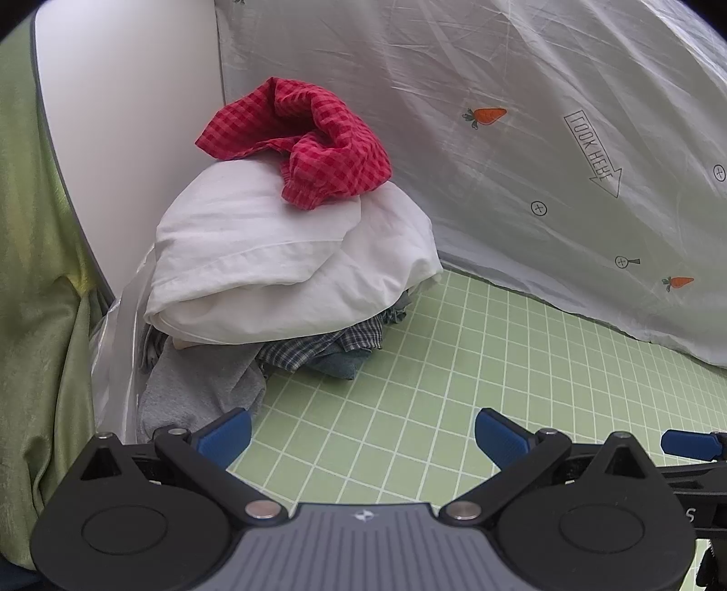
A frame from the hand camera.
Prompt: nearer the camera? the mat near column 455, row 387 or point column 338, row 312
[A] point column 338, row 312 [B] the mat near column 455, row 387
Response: A

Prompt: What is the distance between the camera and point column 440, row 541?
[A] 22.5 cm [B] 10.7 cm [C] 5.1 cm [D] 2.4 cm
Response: C

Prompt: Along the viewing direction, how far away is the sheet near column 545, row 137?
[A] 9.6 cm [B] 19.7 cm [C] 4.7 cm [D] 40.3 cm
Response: D

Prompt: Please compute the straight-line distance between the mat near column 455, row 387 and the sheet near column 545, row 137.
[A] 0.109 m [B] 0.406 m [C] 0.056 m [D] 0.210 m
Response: B

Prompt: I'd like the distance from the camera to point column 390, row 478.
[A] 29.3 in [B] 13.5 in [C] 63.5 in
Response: B

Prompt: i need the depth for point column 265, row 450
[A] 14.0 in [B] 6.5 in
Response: A

